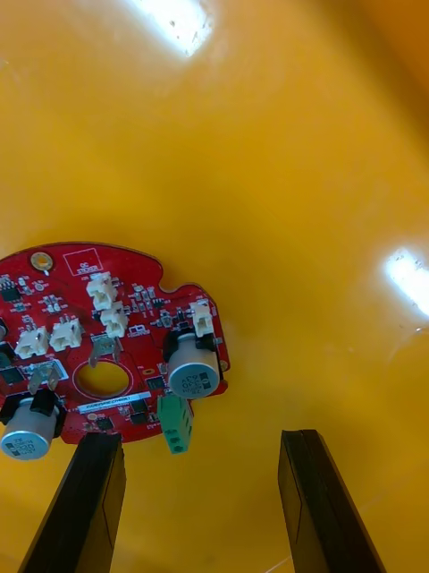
From the camera's point of view, which is nearer: the spot at (188, 218) or the spot at (141, 572)?
spot at (188, 218)
What's the depth to the spot at (194, 474) (centimetres)?
15.8
Do you think the spot at (239, 284) or the spot at (91, 43) is closer to the camera?
spot at (91, 43)
